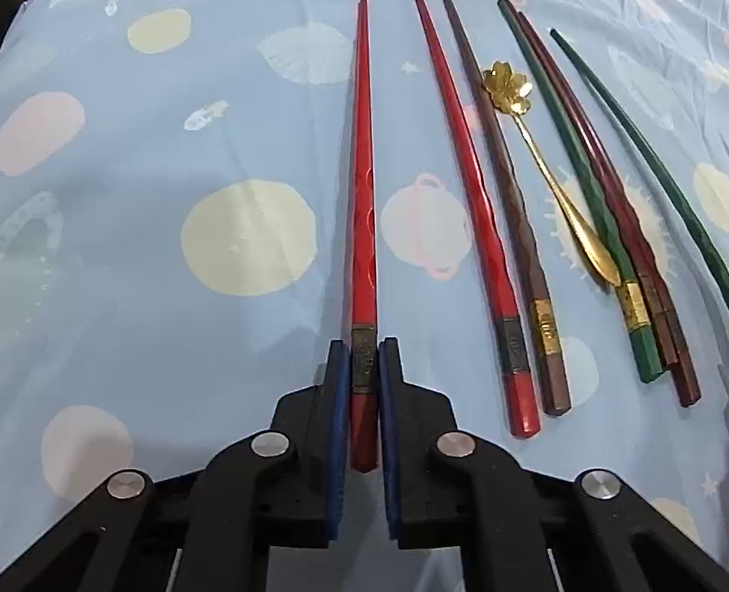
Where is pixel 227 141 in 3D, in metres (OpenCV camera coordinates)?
(-0.054, -0.059, 0.171)

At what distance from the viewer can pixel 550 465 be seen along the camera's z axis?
13.5 cm

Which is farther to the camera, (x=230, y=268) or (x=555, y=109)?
(x=555, y=109)

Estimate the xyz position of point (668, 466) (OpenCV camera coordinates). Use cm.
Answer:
(10.9, 6.6, 13.8)

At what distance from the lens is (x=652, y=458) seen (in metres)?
0.139

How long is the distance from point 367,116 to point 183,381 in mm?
124

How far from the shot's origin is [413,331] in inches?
5.92

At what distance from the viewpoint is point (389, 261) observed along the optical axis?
6.31 inches

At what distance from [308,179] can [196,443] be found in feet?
0.331

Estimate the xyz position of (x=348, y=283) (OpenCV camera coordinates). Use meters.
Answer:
(-0.005, -0.004, 0.155)

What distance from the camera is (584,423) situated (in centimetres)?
14.3

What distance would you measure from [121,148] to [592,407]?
19.9cm

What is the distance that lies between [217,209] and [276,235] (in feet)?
0.078

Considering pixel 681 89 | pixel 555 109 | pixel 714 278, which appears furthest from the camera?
pixel 681 89

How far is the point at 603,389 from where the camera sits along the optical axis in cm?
14.9

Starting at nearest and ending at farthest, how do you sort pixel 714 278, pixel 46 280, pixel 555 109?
1. pixel 46 280
2. pixel 714 278
3. pixel 555 109

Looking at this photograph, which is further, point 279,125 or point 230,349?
point 279,125

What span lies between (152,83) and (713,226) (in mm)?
282

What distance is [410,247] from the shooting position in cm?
16.4

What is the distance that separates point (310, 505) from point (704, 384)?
17.0 cm

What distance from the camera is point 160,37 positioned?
0.193 meters

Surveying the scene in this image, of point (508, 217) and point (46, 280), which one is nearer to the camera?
point (46, 280)

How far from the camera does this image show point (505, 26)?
0.236 m
